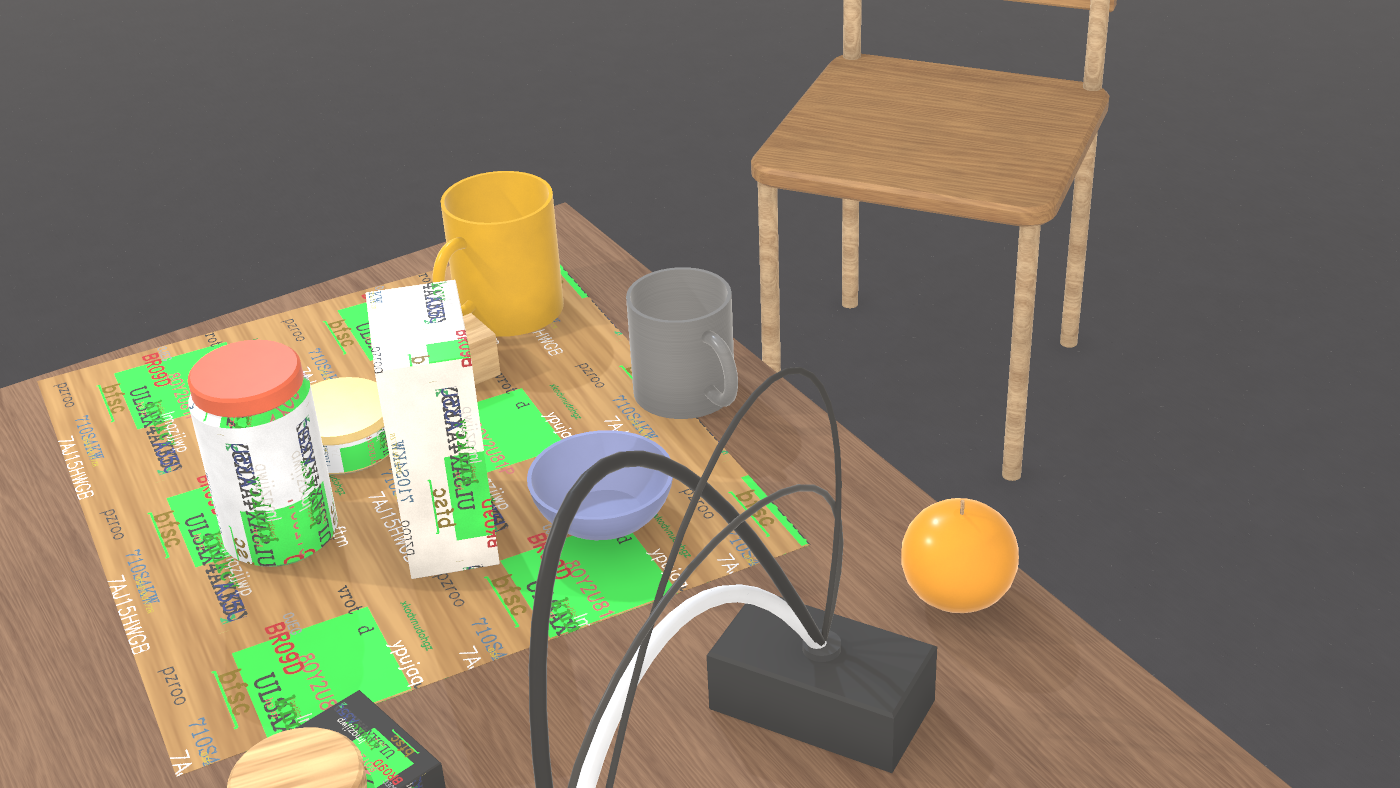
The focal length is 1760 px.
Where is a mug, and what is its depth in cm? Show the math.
Position in the image: (502, 254)
Edge pixels: (486, 173), (502, 336)
Size in the image = √((502 - 486)² + (336 - 173)²) = 164 px
True size ≈ 13.8 cm
Depth = focal length · true size / size in the image = 1760 · 13.8 / 164 = 148.1 cm
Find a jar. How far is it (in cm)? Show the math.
Position in the image: (262, 452)
Edge pixels: (236, 342), (291, 563)
Size in the image = √((291 - 236)² + (563 - 342)²) = 228 px
True size ≈ 15.6 cm
Depth = focal length · true size / size in the image = 1760 · 15.6 / 228 = 120.4 cm
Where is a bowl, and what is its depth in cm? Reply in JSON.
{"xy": [608, 499], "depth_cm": 125.7}
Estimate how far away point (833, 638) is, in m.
1.057
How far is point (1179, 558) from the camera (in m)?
2.461
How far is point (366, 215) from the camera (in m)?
3.378
